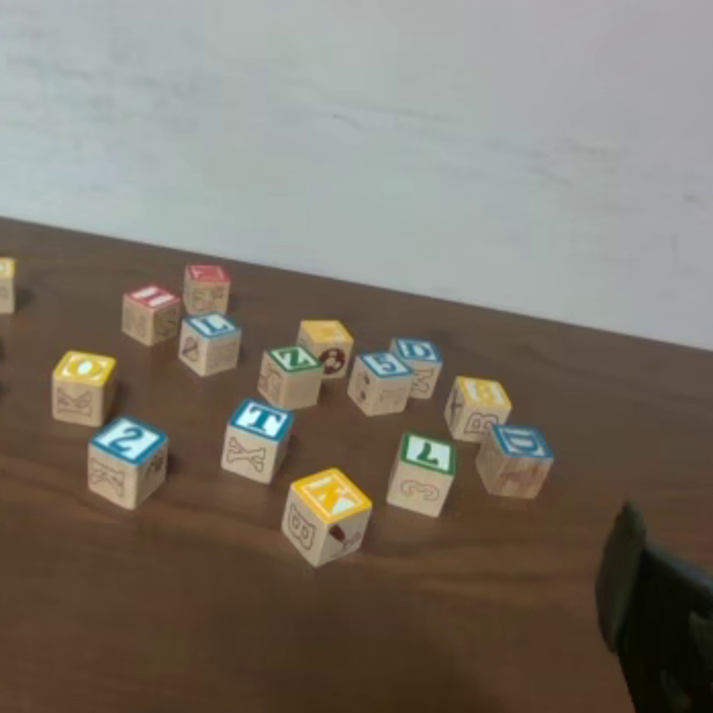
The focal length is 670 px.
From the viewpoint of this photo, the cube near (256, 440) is 0.35 m away.
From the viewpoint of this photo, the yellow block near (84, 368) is 0.38 m away.
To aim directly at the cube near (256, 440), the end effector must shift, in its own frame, down.
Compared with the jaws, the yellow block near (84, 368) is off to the left.
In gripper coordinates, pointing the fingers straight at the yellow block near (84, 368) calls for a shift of 0.10 m to the left and 0.09 m down.
